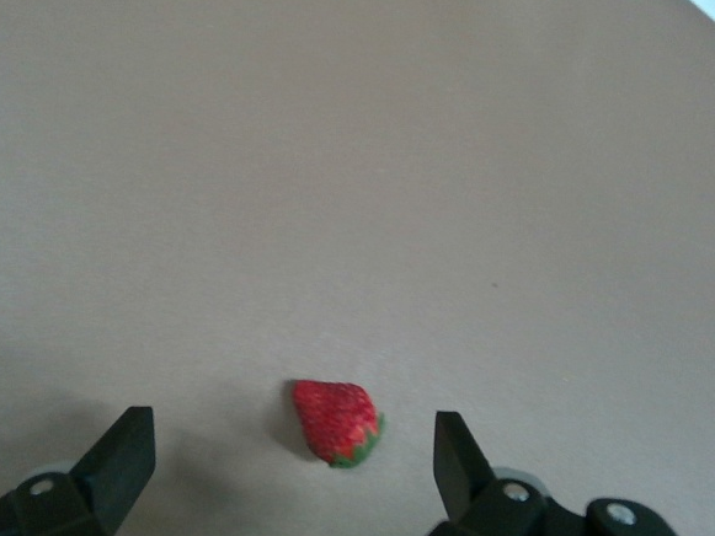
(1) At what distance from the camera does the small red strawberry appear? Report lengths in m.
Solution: 0.175 m.
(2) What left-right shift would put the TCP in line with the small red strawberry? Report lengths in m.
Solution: Right 0.016 m.
